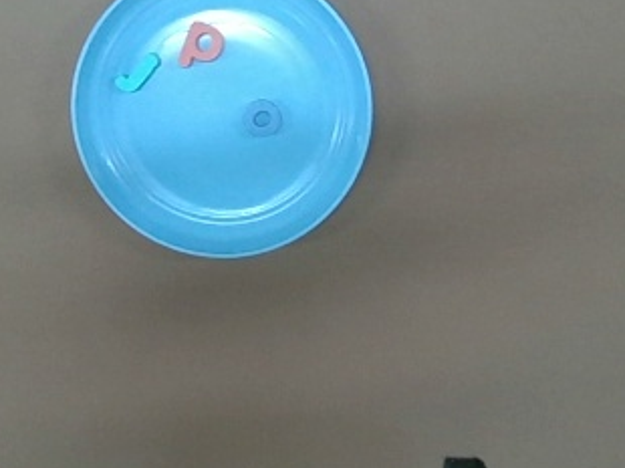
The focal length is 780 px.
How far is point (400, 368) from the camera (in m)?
0.574
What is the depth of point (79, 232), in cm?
55.1
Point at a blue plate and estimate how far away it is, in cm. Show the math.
Pixel: (220, 101)
Edge pixels: (71, 108), (371, 108)
Size in pixels = 371 − 71 = 300 px
Actual size ≈ 19.7 cm
Depth = focal length × actual size ÷ size in pixels = 780 × 19.7 ÷ 300 = 51.2 cm
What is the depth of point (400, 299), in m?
0.563
